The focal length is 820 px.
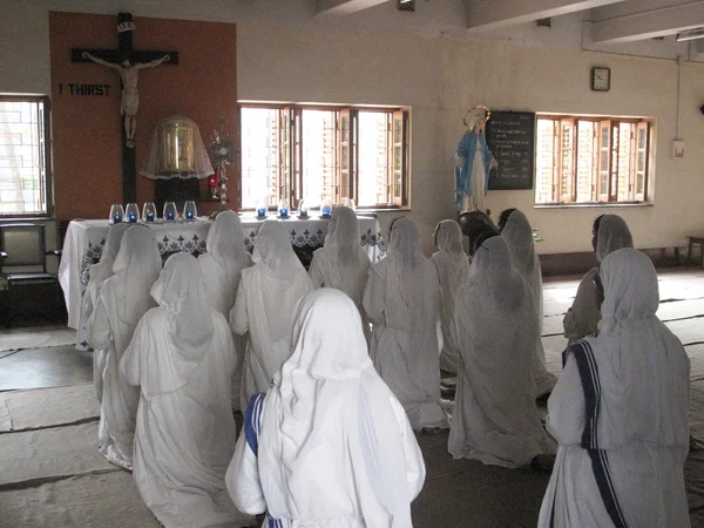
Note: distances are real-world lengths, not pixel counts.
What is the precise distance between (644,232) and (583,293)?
8.65 meters

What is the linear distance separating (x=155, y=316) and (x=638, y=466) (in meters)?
2.16

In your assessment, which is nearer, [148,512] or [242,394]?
[148,512]

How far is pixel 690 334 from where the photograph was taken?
8117 mm

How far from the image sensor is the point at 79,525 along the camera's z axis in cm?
394

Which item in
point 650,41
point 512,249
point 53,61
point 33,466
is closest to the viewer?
point 33,466

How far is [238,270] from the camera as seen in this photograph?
19.4 feet

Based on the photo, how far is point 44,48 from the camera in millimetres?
8711

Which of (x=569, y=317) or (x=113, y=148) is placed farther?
(x=113, y=148)

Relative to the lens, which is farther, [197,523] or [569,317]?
[569,317]

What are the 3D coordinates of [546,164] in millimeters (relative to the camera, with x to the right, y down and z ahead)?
(2919, -1490, 12320)

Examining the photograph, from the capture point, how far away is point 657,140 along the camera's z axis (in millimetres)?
13000

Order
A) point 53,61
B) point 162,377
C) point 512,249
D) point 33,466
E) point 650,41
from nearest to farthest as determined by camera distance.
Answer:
1. point 162,377
2. point 33,466
3. point 512,249
4. point 53,61
5. point 650,41

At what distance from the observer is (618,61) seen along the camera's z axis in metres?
12.5

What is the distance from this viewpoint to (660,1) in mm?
11086

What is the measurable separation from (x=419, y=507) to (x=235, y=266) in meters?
2.44

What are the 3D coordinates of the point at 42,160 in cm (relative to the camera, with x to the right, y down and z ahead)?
(-340, -114, 902)

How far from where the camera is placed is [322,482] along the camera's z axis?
2160mm

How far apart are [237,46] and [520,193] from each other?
463 cm

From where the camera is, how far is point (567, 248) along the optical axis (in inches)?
484

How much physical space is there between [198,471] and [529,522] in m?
1.63

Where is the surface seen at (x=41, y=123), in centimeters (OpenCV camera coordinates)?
(-339, -153, 896)

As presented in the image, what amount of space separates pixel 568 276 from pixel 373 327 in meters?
7.01
